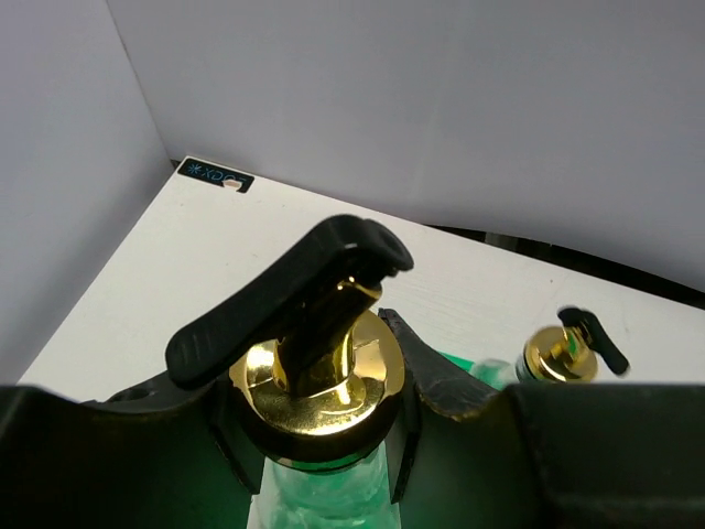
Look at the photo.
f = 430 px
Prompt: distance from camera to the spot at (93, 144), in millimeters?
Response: 515 millimeters.

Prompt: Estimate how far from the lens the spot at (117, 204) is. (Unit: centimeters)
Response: 58.5 centimeters.

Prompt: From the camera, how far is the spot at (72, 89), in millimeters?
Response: 464 millimeters.

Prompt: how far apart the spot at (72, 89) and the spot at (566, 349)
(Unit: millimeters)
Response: 531 millimeters.

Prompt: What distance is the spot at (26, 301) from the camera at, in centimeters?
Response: 48.7 centimeters.

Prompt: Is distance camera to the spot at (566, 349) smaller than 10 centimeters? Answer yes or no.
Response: No.

